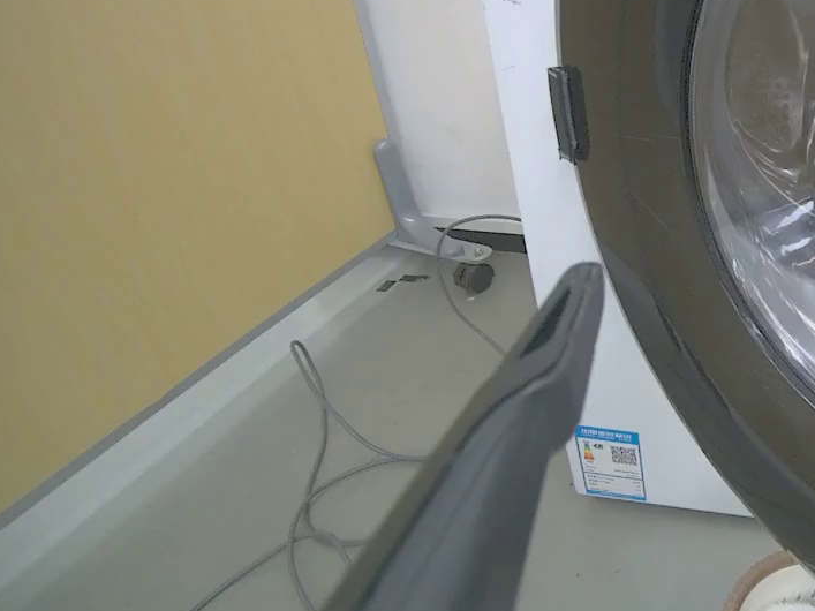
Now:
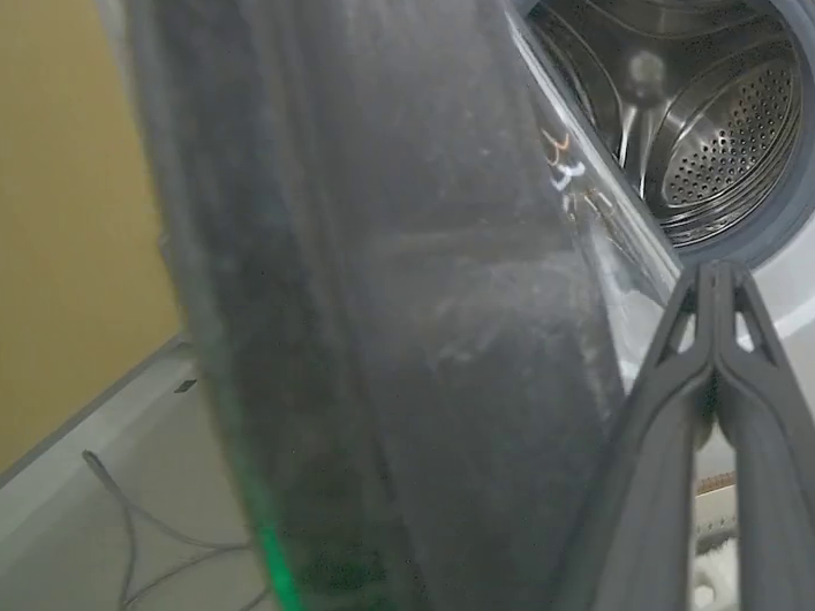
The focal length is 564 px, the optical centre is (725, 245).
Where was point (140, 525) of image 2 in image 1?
[332, 418]
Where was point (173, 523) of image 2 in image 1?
[360, 423]
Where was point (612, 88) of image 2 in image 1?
out of view
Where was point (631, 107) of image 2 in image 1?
out of view
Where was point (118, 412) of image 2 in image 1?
[327, 303]
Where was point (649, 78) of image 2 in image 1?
out of view
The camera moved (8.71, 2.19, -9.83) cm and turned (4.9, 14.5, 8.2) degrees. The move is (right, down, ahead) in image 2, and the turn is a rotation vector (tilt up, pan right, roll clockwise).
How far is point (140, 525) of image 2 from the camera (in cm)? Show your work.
In image 1: (332, 418)
Lens distortion: too large to triangulate
Depth by eye ~ 67.2 cm
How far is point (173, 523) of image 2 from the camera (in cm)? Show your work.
In image 1: (360, 423)
Lens distortion: too large to triangulate
Depth by eye ~ 67.4 cm
